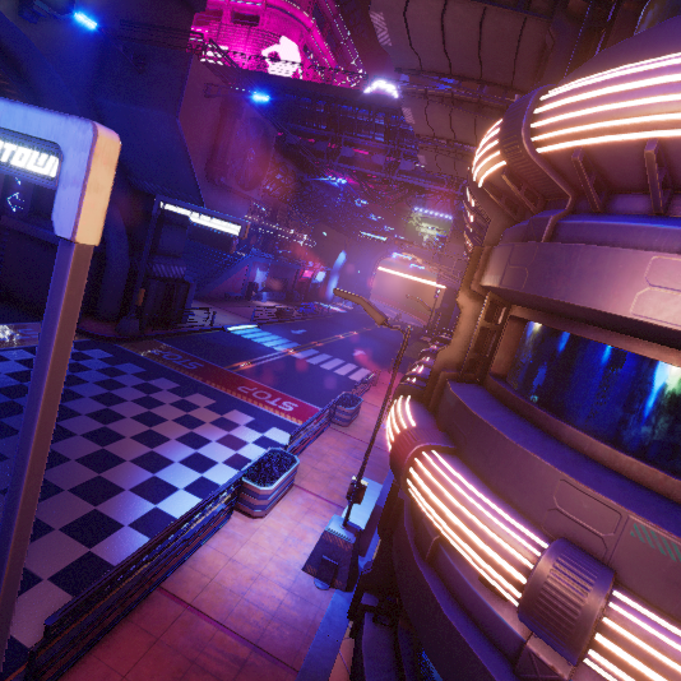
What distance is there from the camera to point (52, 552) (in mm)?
8149

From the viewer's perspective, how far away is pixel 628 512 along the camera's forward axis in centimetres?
382

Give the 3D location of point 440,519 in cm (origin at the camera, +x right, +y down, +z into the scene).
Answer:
(116, 206, 486)

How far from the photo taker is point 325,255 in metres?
68.5

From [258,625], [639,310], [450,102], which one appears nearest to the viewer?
[639,310]

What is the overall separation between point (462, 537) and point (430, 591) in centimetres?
154

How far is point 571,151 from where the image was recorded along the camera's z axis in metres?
4.47

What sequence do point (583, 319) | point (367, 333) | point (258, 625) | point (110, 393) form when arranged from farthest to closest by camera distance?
point (367, 333) → point (110, 393) → point (258, 625) → point (583, 319)

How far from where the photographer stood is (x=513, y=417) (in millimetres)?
5389

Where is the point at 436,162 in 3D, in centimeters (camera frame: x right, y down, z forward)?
(469, -872, 1939)

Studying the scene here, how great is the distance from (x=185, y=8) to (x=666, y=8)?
985 inches

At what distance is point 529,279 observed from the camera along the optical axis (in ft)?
16.5

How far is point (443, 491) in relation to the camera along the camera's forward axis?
16.1 ft

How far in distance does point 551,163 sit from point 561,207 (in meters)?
0.61

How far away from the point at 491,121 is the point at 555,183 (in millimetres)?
9998

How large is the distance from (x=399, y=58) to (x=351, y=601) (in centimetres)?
1361

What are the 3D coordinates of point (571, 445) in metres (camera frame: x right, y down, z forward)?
(2.65, 1.19, 4.74)

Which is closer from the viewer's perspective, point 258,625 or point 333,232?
point 258,625

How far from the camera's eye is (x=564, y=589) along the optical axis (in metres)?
3.70

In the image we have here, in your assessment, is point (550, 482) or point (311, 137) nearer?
point (550, 482)

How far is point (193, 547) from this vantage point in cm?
893

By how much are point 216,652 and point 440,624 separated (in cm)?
412

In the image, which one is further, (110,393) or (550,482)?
(110,393)
